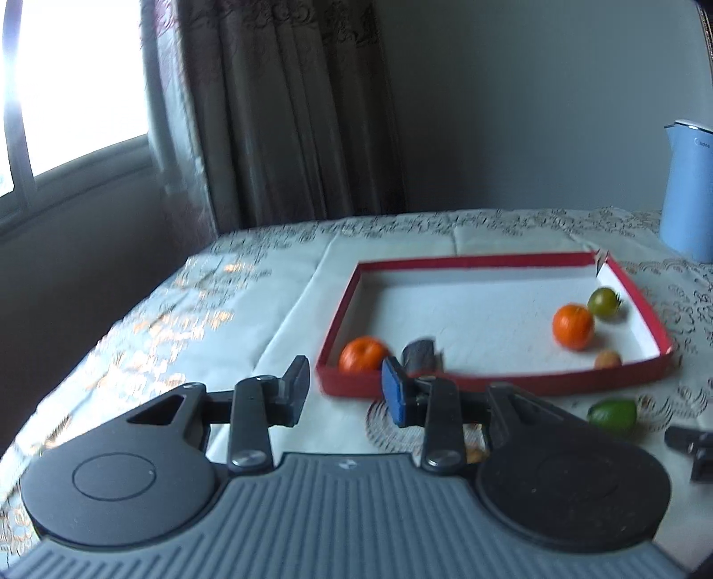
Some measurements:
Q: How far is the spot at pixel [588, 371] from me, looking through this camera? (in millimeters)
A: 192 mm.
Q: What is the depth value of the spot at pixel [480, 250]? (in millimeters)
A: 457 mm.
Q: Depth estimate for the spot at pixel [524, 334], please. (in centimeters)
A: 28.7 cm.
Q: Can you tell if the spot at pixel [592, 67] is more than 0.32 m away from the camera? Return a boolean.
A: True
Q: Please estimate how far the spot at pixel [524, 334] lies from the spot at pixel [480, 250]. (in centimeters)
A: 19.7 cm.
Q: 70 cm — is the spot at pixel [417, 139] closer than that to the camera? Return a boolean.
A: False
